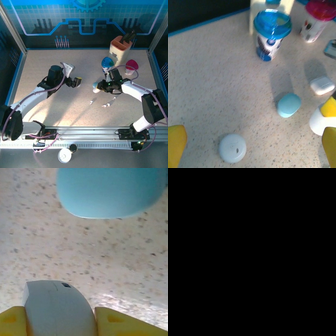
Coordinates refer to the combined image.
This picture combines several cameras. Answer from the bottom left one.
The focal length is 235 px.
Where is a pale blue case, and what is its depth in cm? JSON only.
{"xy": [112, 178], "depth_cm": 11.4}
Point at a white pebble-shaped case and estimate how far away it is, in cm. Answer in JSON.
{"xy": [59, 327], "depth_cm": 7.7}
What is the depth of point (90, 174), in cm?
12.2
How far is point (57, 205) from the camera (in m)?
0.174
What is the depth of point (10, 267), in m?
0.224
